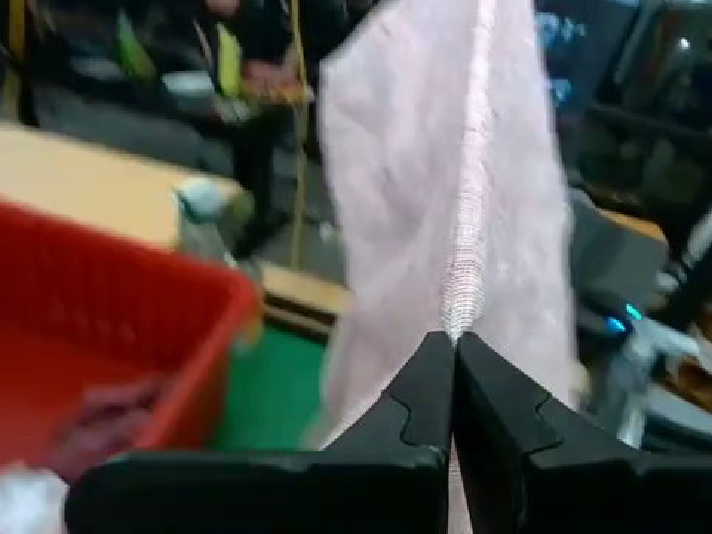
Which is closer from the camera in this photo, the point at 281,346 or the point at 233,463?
the point at 233,463

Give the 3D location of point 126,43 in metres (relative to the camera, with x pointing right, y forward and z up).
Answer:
(-0.900, 1.966, 0.881)

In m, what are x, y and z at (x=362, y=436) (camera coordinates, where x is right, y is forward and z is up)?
(0.001, 0.062, -0.022)

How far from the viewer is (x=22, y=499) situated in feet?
1.537

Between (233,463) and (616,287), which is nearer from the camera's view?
(233,463)

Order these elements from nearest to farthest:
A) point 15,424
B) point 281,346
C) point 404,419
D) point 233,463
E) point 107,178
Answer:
point 233,463 → point 404,419 → point 15,424 → point 281,346 → point 107,178

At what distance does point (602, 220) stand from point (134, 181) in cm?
115.3

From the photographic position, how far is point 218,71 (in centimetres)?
198.2

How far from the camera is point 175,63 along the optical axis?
205.1 cm

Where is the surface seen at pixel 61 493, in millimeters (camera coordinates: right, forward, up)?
(-282, 479, -218)

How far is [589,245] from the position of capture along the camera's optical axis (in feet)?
3.650

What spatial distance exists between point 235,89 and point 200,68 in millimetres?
218

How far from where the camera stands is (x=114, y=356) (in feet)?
2.296

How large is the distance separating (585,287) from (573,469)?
1.030m

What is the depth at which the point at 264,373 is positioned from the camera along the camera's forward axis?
764 millimetres

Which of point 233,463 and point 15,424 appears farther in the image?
point 15,424

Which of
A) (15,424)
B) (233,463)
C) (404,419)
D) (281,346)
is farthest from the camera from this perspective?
(281,346)

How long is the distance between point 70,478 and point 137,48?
1.922 metres

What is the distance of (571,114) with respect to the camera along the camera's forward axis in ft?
4.260

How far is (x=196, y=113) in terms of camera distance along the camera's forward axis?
77.39 inches

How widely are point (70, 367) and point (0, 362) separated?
8.2 cm

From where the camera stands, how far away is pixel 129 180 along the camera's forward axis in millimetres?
1093

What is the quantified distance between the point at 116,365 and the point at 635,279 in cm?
100.6
